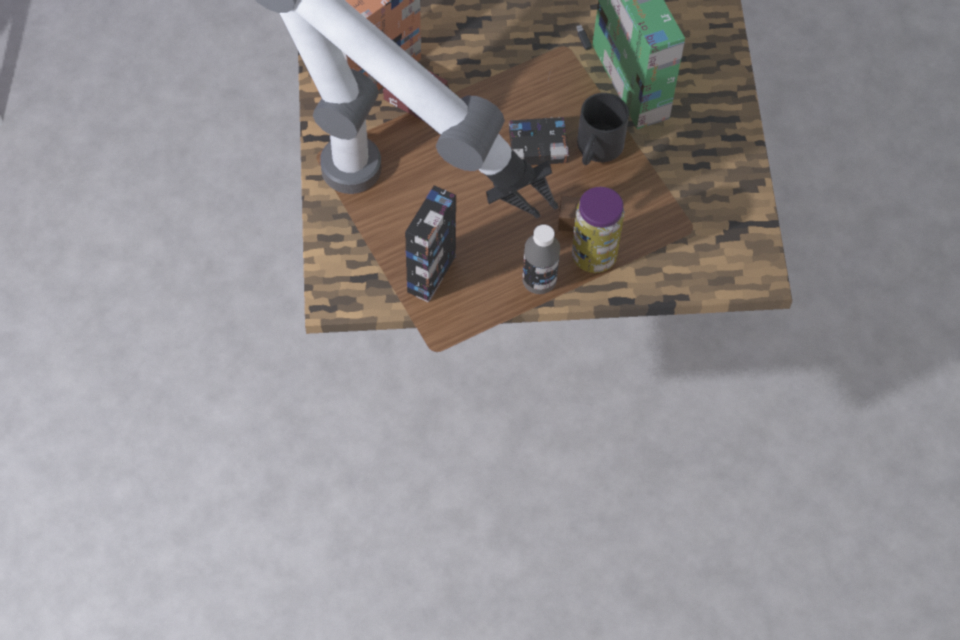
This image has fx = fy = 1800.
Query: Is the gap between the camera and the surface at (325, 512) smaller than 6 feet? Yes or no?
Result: no
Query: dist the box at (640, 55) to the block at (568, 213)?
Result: Roughly 0.9 feet.
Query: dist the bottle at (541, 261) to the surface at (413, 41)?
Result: My estimate is 1.6 feet.
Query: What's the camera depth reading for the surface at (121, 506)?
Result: I'd say 11.6 feet.
